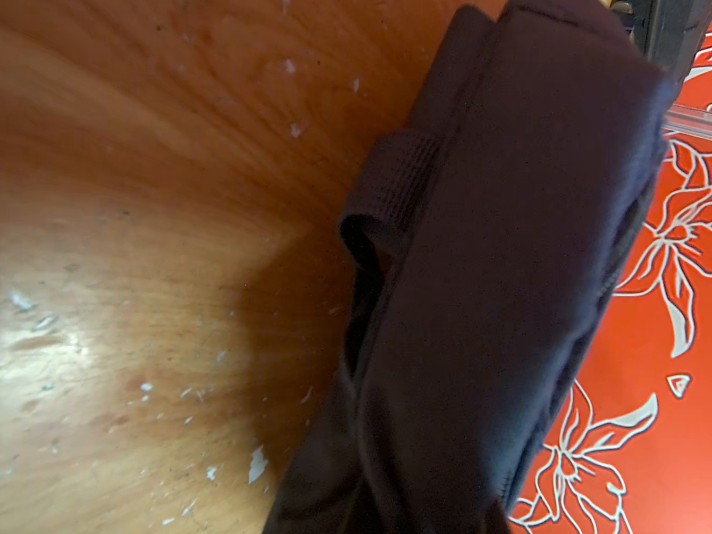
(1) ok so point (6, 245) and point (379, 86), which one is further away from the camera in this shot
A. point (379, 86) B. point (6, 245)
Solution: A
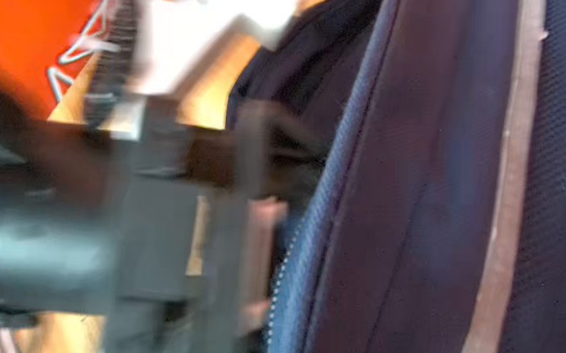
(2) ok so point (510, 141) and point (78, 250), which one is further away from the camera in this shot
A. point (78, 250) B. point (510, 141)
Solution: B
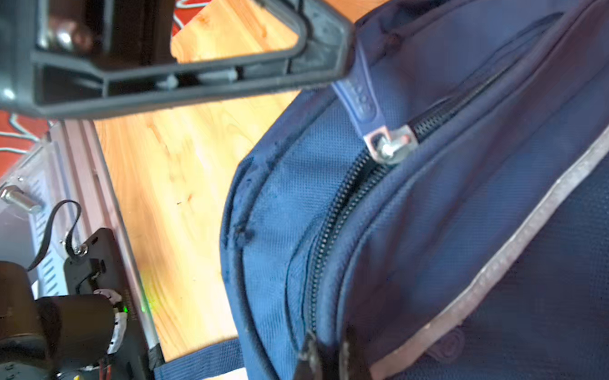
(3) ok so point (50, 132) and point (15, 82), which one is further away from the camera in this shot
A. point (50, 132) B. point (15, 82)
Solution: A
